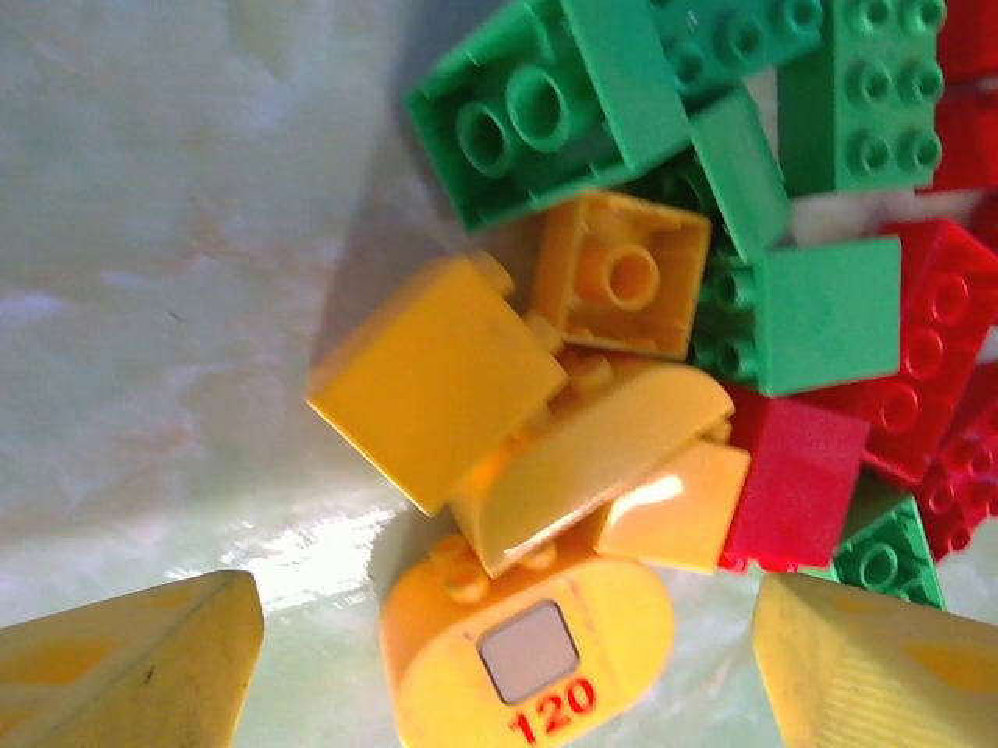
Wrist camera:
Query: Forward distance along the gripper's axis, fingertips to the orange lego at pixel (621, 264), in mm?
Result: About 61 mm.
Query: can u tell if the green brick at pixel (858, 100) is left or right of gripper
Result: Right, judging by the image.
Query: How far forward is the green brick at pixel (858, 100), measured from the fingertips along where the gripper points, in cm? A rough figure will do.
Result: About 9 cm, forward only.
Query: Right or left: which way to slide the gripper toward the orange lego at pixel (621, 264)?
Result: I'm going with right.
